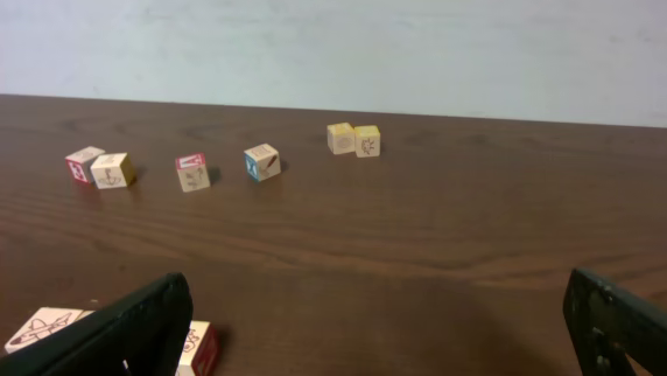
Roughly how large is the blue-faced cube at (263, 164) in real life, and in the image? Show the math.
True size ≈ 3.9 cm
Opposite edges: (257, 146), (268, 178)
Size in the image = √((268 - 257)² + (178 - 146)²) = 34 px
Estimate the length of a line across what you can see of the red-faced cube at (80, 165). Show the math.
True size ≈ 3.8 cm
Opposite edges: (76, 179), (87, 147)
Size in the image = √((87 - 76)² + (179 - 147)²) = 34 px
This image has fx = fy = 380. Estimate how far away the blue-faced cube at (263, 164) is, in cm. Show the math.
Distance from the camera = focal length · true size / size in the image = 380 · 3.9 / 34 = 43.6 cm
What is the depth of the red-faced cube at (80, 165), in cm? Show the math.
Distance from the camera = focal length · true size / size in the image = 380 · 3.8 / 34 = 42.5 cm
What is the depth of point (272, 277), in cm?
31.5
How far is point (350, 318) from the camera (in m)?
0.283
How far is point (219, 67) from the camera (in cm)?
59.6
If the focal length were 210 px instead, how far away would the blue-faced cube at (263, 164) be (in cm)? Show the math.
Distance from the camera = focal length · true size / size in the image = 210 · 3.9 / 34 = 24.1 cm
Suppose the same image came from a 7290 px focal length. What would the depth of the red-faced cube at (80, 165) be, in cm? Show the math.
Distance from the camera = focal length · true size / size in the image = 7290 · 3.8 / 34 = 814.8 cm
